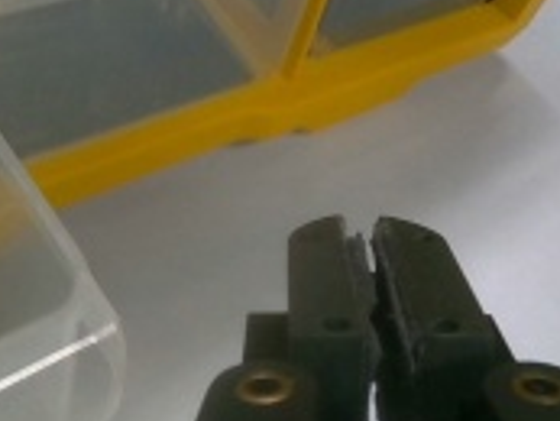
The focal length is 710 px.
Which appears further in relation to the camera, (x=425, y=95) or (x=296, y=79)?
(x=425, y=95)

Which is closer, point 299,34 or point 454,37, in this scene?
point 299,34

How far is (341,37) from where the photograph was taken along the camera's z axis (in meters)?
0.26

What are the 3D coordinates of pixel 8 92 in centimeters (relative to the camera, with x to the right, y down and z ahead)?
(-6.7, -2.9, 17.5)

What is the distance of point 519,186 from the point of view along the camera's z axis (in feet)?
0.93

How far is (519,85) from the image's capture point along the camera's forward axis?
32.3 centimetres

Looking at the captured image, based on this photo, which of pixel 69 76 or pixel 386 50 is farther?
pixel 386 50

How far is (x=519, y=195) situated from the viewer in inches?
11.02

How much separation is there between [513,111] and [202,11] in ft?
0.55

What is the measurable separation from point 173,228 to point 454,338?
16.2 centimetres

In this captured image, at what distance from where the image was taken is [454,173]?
27.8cm

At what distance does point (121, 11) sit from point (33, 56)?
0.03 metres

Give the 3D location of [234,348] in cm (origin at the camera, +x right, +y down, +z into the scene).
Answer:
(-1.3, 4.1, 20.8)

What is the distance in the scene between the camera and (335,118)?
269 mm

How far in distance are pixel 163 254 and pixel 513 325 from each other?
12.2 cm

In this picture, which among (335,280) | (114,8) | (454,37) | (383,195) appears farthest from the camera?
(454,37)

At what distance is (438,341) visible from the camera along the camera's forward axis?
7.4cm

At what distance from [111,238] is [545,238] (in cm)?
16.3

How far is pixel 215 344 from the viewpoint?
0.21 metres

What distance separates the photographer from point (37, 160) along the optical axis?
19.9 centimetres

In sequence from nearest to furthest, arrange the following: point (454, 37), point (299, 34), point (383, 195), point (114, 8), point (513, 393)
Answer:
point (513, 393)
point (114, 8)
point (299, 34)
point (383, 195)
point (454, 37)

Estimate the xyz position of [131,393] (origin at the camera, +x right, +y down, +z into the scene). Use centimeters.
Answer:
(-4.1, 5.0, 19.2)
